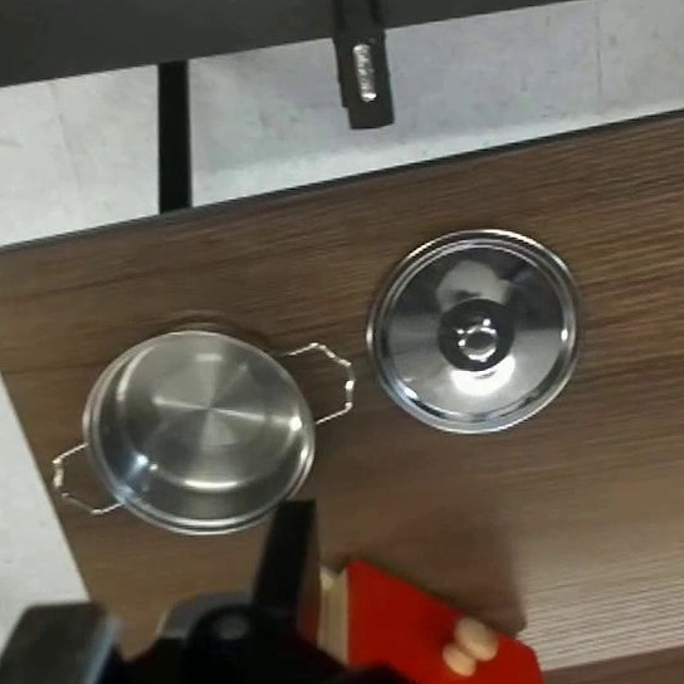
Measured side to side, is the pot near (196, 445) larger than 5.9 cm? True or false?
true
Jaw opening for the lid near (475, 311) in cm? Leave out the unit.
9.5
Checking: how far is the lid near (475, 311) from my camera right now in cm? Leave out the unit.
41.6
